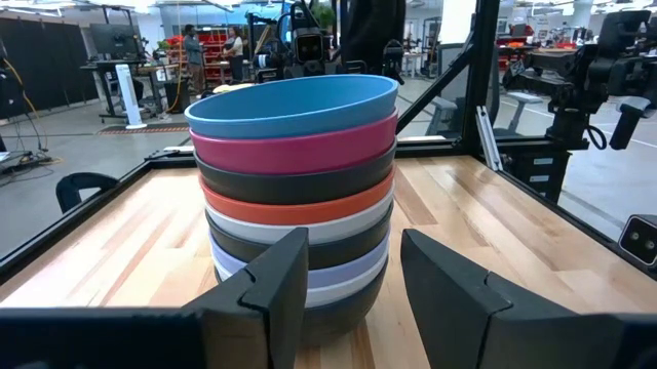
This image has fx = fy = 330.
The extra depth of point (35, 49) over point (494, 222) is 163.1 inches.
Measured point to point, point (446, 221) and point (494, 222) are 2.7 inches apart.
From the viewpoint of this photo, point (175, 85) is 211.3 inches away.
